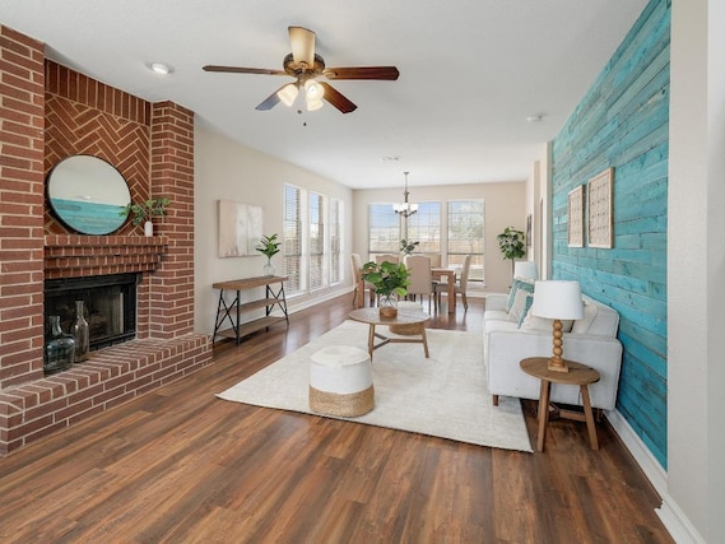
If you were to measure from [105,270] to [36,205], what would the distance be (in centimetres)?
83

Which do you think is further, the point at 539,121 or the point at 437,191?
the point at 437,191

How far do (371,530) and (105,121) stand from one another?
149 inches

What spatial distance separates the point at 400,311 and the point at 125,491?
2.91 metres

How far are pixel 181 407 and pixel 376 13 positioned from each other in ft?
9.84

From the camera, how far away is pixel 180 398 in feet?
9.92

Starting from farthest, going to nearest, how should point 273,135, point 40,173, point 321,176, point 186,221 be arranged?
1. point 321,176
2. point 273,135
3. point 186,221
4. point 40,173

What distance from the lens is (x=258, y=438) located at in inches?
94.7

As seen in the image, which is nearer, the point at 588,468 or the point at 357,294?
the point at 588,468

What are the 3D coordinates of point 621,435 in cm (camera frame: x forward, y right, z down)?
(244, 162, 103)

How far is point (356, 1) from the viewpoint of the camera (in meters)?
2.14

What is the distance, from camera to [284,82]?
325cm

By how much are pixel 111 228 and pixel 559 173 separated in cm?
470

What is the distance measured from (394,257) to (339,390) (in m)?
5.10

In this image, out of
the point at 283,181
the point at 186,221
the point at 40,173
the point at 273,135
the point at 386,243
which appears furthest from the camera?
the point at 386,243

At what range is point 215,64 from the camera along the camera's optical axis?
2918mm

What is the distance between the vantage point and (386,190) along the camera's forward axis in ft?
30.7

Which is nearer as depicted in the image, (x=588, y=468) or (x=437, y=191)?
(x=588, y=468)

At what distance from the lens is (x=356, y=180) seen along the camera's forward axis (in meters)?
8.23

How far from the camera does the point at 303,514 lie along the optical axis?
1.74 metres

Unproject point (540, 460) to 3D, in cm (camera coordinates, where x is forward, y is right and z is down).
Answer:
(220, 101, 108)

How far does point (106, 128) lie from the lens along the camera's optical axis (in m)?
3.34

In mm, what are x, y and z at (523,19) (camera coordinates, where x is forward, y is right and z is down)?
(2321, 963, -1519)
